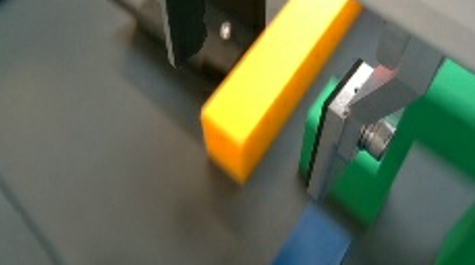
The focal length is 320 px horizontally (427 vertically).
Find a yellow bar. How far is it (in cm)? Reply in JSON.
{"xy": [245, 116], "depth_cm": 22.1}
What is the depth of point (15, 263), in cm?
20.4
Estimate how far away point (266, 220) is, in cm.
22.9
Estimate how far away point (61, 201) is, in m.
0.247
